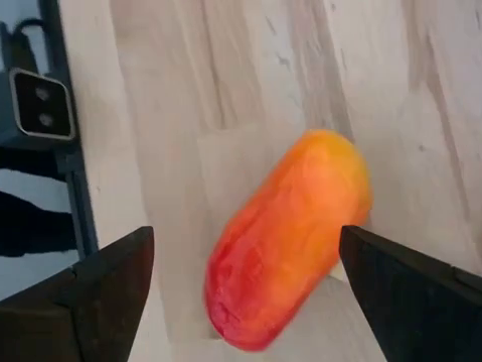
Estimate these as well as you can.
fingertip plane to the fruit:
3.1 centimetres
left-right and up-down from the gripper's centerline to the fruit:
Right: 1.7 centimetres; down: 2.7 centimetres
